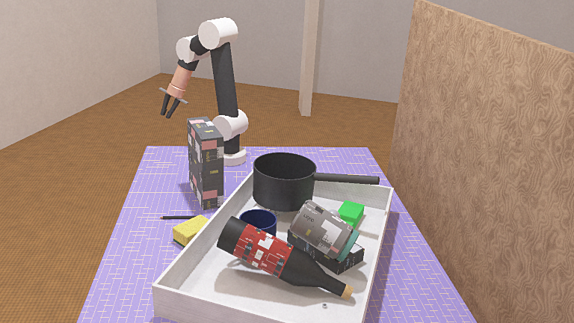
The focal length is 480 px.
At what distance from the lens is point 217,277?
3.516 feet

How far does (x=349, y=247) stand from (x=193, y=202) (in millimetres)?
518

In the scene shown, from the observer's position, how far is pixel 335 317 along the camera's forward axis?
3.225 ft

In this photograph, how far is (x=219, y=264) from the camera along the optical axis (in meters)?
1.11

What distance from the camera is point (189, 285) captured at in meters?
1.04

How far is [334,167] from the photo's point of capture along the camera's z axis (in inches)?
64.05

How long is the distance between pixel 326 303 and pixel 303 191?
1.057 feet

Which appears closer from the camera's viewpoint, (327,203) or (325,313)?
(325,313)

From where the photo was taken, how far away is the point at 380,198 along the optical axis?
1.37 meters

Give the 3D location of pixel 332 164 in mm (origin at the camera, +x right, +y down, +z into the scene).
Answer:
(153, 12, 1642)

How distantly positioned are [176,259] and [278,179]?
339 mm

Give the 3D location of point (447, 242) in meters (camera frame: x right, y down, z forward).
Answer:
(0.442, 0.224, 1.348)

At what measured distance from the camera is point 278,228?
1.27 metres

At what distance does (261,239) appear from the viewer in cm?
102.1

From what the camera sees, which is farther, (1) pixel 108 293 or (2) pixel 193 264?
(2) pixel 193 264

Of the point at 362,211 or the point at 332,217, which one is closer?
the point at 332,217

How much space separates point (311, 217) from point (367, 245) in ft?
0.78
